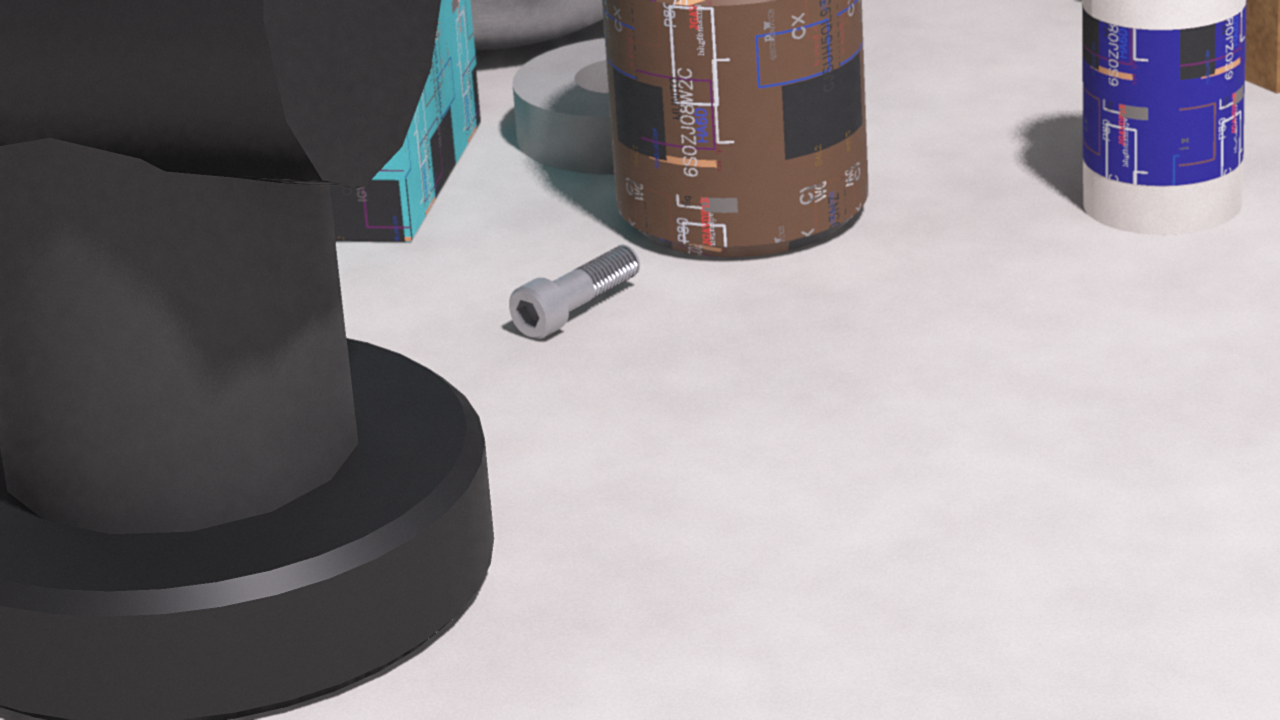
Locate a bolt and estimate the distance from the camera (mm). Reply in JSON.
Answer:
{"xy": [569, 291], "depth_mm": 916}

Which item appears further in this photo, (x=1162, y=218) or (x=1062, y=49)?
(x=1062, y=49)

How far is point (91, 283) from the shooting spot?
0.725m

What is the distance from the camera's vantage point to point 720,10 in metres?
0.918

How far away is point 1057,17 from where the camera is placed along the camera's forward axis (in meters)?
1.119

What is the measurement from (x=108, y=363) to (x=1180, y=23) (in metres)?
0.342

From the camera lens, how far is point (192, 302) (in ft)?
2.391

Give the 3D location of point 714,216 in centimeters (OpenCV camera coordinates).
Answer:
(2.1, -4.1, 94.5)

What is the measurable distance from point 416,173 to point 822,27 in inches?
5.31

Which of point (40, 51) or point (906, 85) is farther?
point (906, 85)

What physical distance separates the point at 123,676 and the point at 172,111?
0.425 feet

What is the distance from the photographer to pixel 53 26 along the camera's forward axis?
68.4cm

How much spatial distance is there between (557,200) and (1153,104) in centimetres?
18.4

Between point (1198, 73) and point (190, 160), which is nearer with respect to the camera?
point (190, 160)

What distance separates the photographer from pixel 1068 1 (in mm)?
1133

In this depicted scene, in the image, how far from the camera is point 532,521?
81.8 cm

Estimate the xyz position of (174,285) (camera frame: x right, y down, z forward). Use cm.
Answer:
(-10.2, -1.6, 72.6)

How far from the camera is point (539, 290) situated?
2.977 ft
